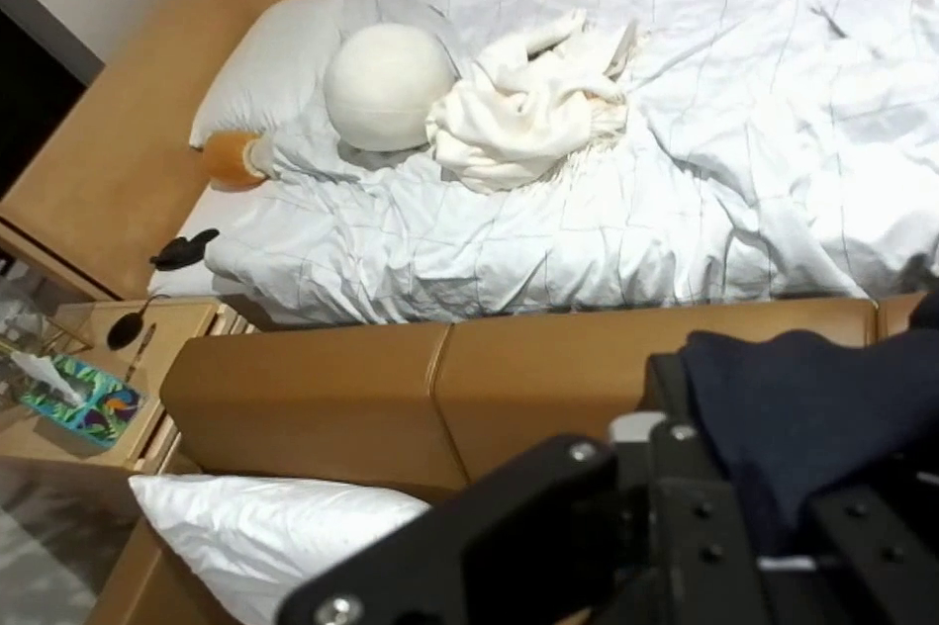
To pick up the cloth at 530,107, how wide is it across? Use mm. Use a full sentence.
The breadth of the cloth at 530,107 is about 487 millimeters.
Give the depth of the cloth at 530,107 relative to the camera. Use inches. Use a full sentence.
The distance from the camera to the cloth at 530,107 is 59.8 inches.
